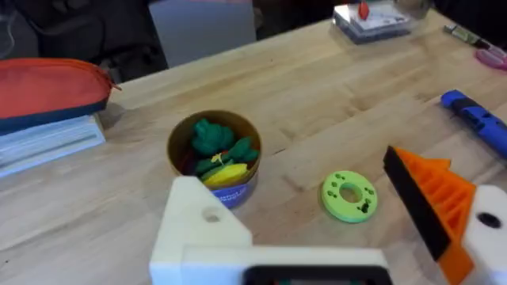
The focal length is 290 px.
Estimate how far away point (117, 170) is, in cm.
49.7
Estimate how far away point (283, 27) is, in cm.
226.0
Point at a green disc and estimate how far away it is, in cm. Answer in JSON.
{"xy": [348, 195], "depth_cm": 48.7}
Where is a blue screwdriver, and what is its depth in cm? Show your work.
Pixel: (477, 118)
Opposite edges: (472, 129), (488, 111)
Apparent size = sqrt((488 - 472)^2 + (129 - 111)^2) = 24 px
Physical size ≈ 4.6 cm
Depth = focal length * physical size / apparent size = 290 * 4.6 / 24 = 55.6 cm
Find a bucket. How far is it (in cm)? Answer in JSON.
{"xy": [215, 159], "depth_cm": 41.9}
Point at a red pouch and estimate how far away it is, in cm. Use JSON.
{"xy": [47, 91], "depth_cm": 45.1}
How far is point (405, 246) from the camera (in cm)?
44.0
